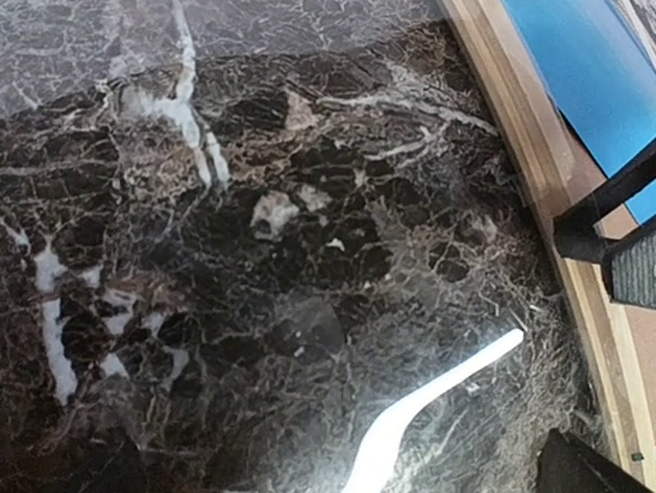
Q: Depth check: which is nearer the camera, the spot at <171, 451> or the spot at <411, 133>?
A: spot at <171, 451>
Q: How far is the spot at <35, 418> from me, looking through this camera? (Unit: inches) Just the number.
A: 3.9
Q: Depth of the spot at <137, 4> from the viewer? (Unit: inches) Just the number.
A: 5.2
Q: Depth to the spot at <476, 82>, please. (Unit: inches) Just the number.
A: 8.0
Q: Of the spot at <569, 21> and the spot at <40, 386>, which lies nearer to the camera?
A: spot at <40, 386>
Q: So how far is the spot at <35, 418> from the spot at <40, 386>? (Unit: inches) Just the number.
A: 0.3
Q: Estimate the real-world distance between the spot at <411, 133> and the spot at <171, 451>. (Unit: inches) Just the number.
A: 5.3
